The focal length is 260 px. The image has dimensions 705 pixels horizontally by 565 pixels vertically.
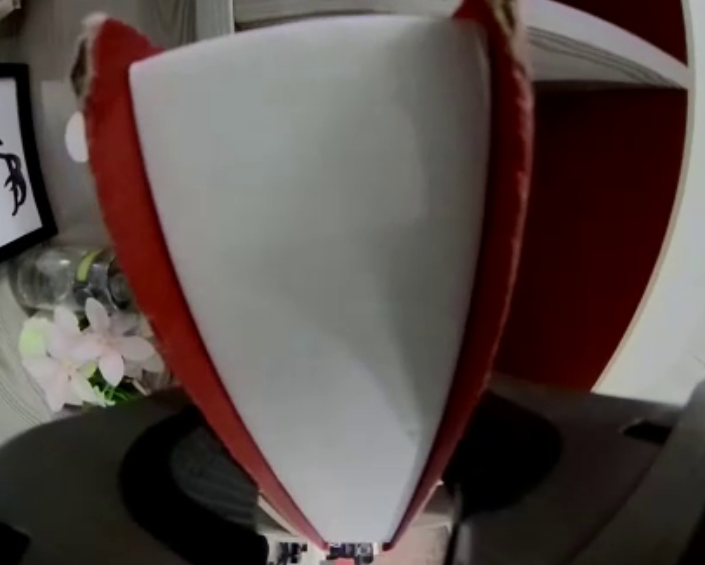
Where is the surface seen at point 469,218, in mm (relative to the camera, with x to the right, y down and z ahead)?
(21, -11, 44)

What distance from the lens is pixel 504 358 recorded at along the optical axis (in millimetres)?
273

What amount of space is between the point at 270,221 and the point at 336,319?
2.2 cm

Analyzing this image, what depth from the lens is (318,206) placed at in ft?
0.13

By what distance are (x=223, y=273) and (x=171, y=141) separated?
24 millimetres

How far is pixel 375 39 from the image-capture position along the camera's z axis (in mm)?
27

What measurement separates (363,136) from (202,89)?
0.03 meters

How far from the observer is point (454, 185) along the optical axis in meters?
0.04

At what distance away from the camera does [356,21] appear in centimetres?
2.6

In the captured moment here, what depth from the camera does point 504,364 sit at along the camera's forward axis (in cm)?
27.3

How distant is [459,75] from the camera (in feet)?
0.10

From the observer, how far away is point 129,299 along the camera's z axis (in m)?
0.19

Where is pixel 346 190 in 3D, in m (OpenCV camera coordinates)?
(-0.001, -0.014, 0.038)

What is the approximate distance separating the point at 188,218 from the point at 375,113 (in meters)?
0.03

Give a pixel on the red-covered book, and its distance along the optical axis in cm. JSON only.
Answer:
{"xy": [320, 235], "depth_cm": 4.1}
